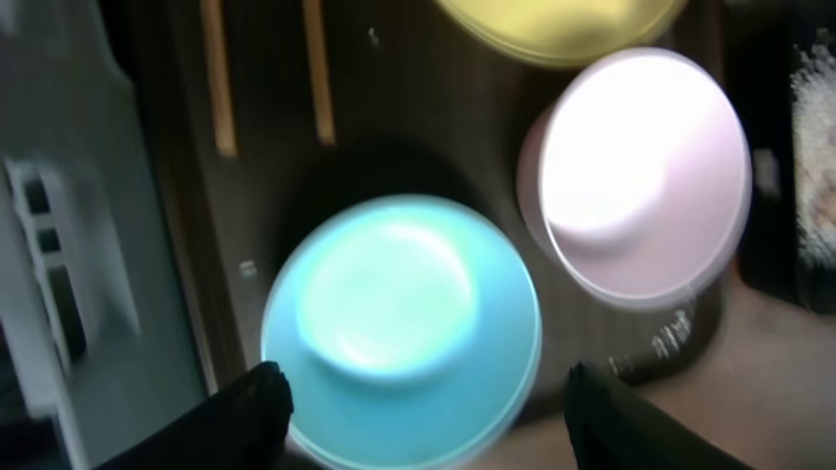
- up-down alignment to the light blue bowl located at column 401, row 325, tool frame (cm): down: 6.7
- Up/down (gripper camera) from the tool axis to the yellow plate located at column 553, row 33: up
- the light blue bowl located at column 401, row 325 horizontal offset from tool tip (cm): left: 1.0
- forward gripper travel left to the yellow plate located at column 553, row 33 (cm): 18.0
